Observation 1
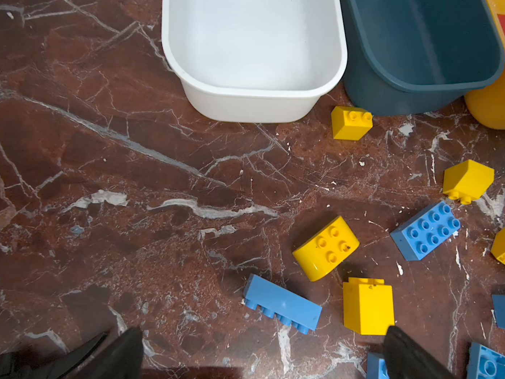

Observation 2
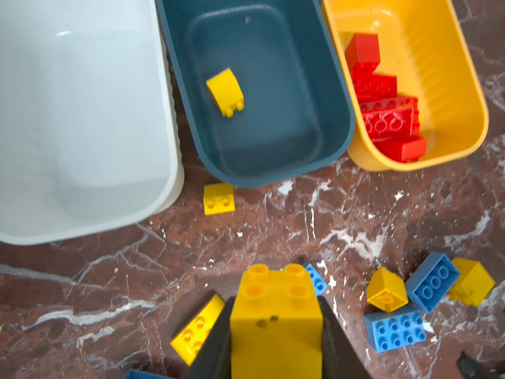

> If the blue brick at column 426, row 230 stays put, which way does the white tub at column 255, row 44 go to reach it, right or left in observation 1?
Right.
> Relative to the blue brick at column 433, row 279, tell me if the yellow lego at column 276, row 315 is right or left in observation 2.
Left.
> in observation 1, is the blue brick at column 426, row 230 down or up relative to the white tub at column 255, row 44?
Down.
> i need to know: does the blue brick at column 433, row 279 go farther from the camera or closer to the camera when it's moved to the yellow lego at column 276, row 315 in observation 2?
Closer.
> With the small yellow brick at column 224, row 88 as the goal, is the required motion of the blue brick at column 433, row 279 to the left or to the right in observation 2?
Left.
